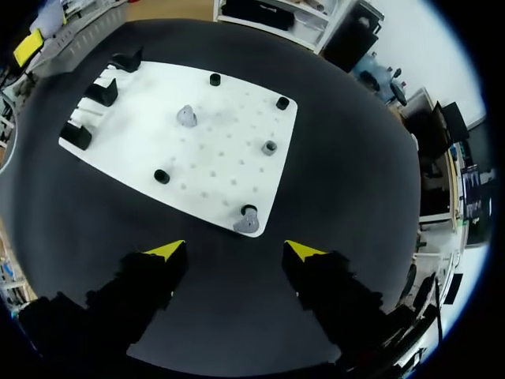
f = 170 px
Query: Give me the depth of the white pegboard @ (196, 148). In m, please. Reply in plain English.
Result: From the viewpoint of this photo, the white pegboard @ (196, 148) is 0.149m away.
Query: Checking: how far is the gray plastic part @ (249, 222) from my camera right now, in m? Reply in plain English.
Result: The distance from the camera to the gray plastic part @ (249, 222) comes out to 0.110m.
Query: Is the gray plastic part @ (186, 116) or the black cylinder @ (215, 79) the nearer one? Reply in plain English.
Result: Measured from the camera, the closer of the gray plastic part @ (186, 116) and the black cylinder @ (215, 79) is the gray plastic part.
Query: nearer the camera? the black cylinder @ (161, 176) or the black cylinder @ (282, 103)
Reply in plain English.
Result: From the camera's viewpoint, the closer of the black cylinder @ (161, 176) and the black cylinder @ (282, 103) is the black cylinder @ (161, 176).
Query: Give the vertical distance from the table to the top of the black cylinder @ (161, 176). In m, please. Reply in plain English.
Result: Measured up from the table, the highest point of the black cylinder @ (161, 176) is at 0.017m.
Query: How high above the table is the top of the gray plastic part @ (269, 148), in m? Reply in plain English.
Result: The top of the gray plastic part @ (269, 148) is 0.016m above the table.
